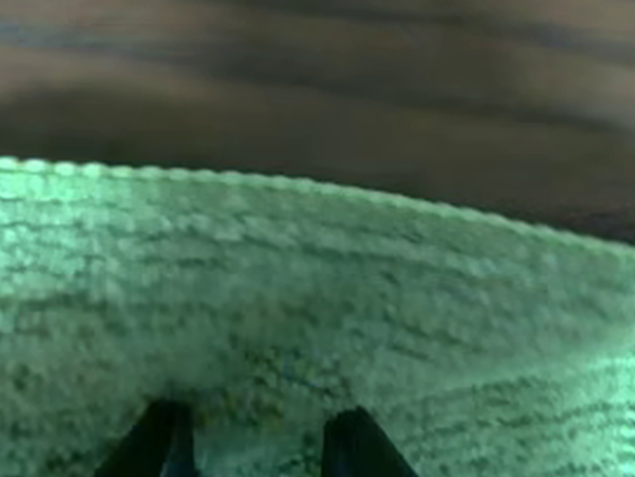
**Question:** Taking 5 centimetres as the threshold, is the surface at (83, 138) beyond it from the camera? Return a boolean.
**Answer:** true

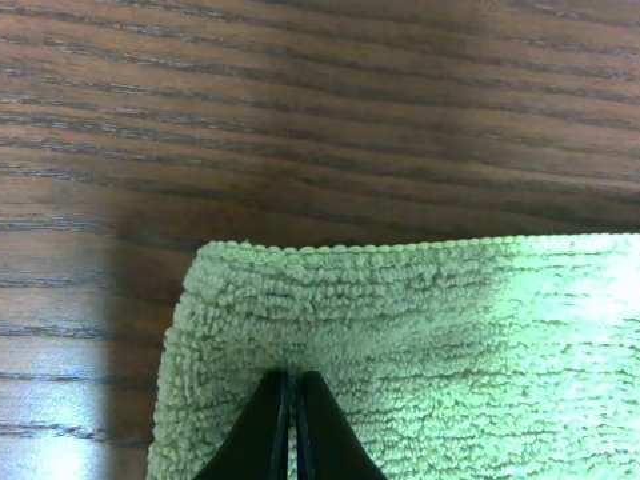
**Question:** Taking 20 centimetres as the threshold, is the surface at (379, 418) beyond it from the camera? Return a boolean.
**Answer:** false

